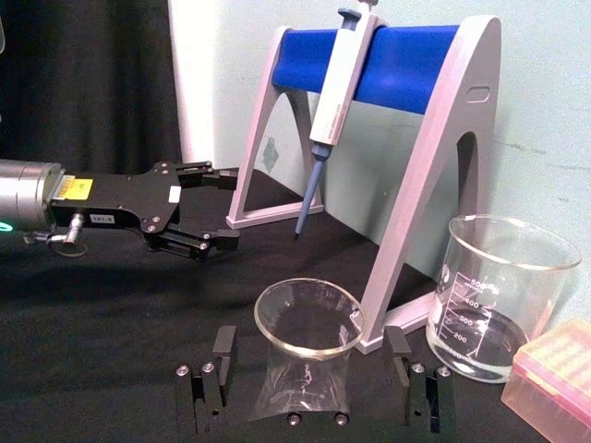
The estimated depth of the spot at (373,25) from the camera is 32.3 cm.
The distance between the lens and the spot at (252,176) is 77.0 cm.
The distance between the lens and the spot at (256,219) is 54.8 cm.
